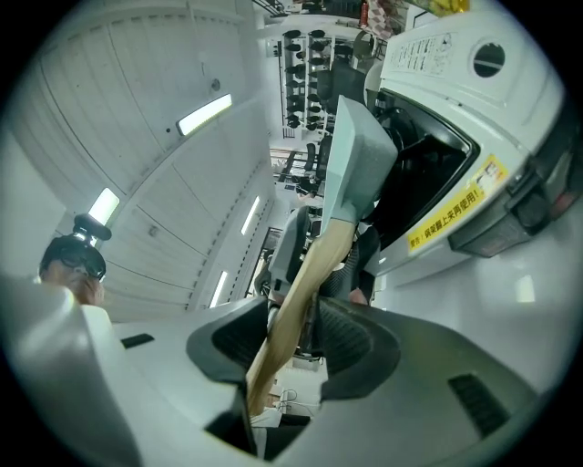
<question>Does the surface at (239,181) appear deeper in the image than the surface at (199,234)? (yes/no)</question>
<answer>yes</answer>
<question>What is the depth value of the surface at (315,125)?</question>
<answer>approximately 229 centimeters</answer>
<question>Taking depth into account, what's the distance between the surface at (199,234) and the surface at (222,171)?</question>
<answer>approximately 132 centimeters</answer>
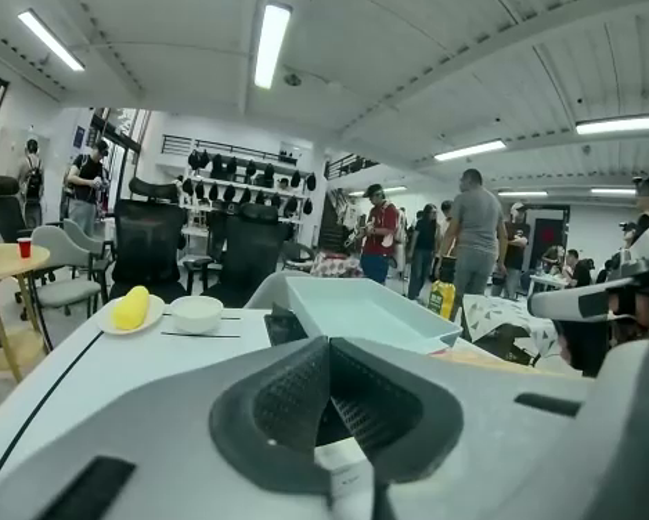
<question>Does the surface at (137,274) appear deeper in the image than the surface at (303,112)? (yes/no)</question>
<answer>no</answer>
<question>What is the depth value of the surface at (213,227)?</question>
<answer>approximately 237 centimeters</answer>
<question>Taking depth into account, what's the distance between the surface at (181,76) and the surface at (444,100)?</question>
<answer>approximately 358 centimeters</answer>
